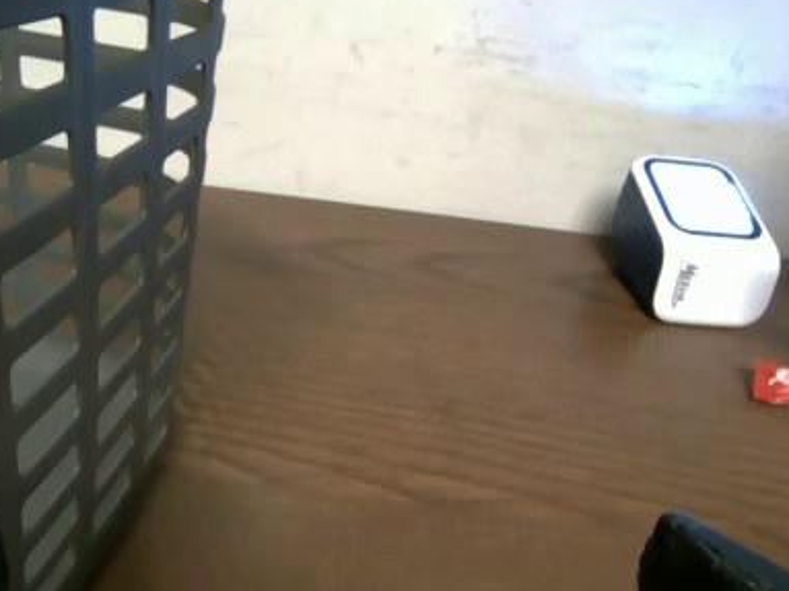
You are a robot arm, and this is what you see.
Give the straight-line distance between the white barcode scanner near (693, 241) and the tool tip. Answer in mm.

449

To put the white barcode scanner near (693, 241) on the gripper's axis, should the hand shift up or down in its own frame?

down

